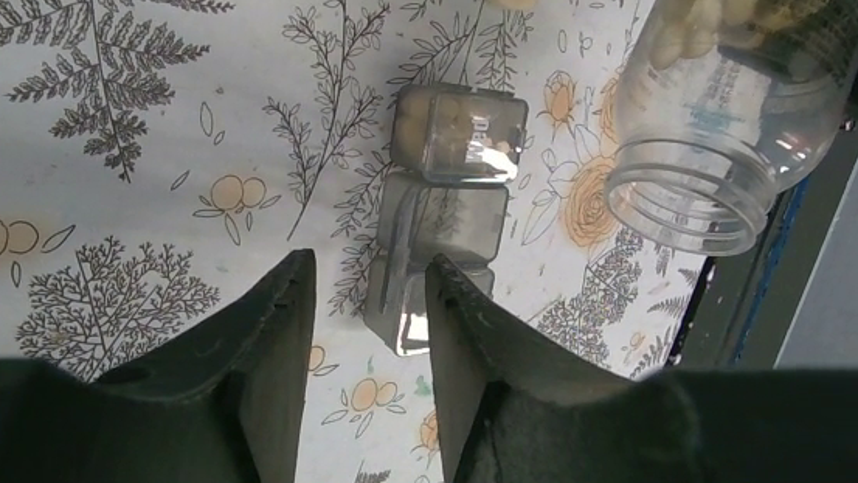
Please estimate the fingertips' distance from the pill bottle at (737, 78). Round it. 10 cm
